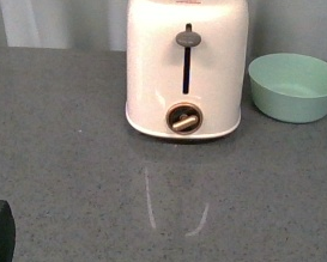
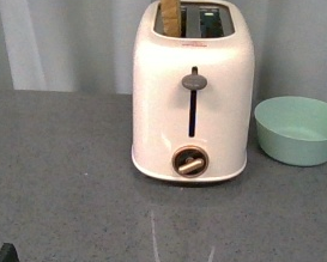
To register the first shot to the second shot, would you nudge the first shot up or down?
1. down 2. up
1. down
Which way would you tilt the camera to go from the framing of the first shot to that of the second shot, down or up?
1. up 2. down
1. up
